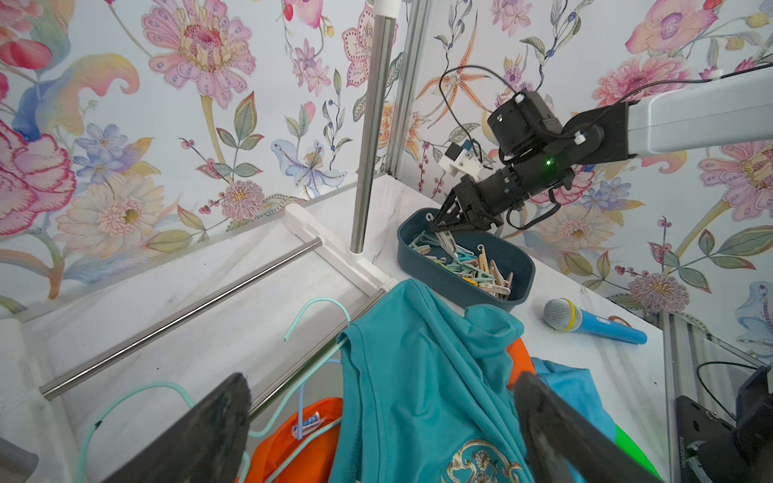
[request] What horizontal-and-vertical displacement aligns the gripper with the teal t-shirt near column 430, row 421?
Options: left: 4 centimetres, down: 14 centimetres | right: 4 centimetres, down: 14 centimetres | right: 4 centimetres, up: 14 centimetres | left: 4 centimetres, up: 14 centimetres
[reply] right: 4 centimetres, down: 14 centimetres
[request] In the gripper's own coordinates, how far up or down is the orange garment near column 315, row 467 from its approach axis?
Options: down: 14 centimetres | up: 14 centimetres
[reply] down: 14 centimetres
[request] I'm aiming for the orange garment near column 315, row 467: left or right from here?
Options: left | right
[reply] left
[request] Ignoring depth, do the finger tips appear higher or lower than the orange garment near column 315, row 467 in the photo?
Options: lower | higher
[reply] higher
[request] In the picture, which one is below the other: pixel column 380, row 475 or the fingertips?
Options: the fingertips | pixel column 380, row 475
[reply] pixel column 380, row 475
